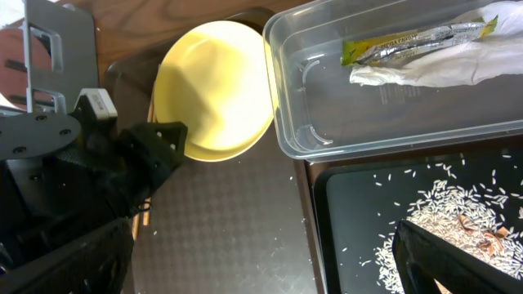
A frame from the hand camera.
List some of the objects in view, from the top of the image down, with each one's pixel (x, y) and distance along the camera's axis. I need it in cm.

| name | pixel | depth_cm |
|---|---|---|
| yellow bowl | [212, 81] | 36.7 |
| clear plastic container | [319, 115] | 31.5 |
| black tray | [353, 205] | 30.0 |
| dark brown tray | [239, 224] | 34.5 |

